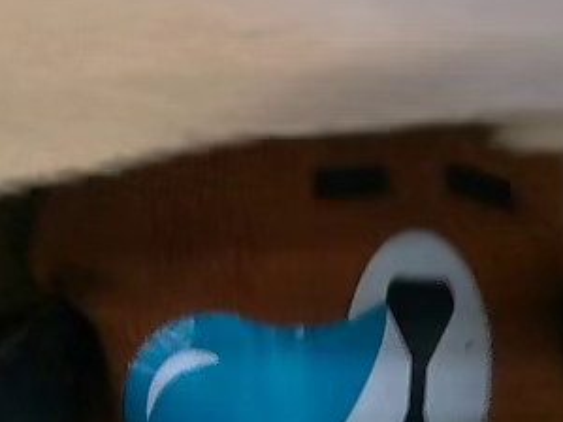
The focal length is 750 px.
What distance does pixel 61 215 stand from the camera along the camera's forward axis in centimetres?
9.1

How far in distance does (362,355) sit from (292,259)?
14 mm

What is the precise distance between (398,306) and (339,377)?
0.012 m

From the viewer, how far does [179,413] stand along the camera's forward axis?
0.286ft

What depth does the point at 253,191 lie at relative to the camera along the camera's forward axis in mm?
92

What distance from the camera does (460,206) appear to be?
9.8 centimetres

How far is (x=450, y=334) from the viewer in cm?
9.4

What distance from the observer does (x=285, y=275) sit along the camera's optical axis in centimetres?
9.1

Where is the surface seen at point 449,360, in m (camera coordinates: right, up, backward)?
(0.021, -0.019, -0.093)

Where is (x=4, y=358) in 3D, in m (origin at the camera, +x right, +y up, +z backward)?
(-0.028, -0.015, -0.075)

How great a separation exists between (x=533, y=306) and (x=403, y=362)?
21 mm

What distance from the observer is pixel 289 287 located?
0.090 meters

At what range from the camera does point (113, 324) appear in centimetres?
8.9

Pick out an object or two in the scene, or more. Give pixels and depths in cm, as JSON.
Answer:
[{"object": "brown plush toy", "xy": [307, 400], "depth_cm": 8.7}]

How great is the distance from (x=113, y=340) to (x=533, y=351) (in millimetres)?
54
